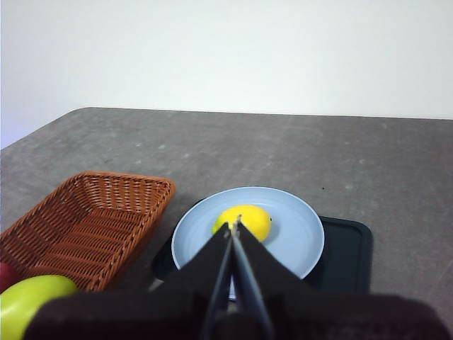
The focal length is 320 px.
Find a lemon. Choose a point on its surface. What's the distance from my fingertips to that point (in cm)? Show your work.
Where the fingertips would meet: pixel (234, 245), depth ≈ 12.3 cm
Lemon: pixel (255, 217), depth ≈ 40.0 cm
Ahead = object depth − fingertip depth = 40.0 − 12.3 = 27.7 cm
Right of the fingertips ≈ 2.9 cm
Down from the fingertips ≈ 3.2 cm
Total distance = √(ahead² + right² + down²) = √(27.7² + 2.9² + 3.2²) = 28.0 cm
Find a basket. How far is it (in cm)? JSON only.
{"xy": [88, 229], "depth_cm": 49.0}
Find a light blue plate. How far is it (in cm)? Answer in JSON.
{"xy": [294, 241], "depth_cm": 42.0}
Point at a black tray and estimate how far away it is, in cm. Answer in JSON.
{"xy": [342, 270], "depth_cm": 38.3}
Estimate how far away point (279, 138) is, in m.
0.69
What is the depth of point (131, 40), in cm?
81.7
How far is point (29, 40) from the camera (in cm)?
92.3
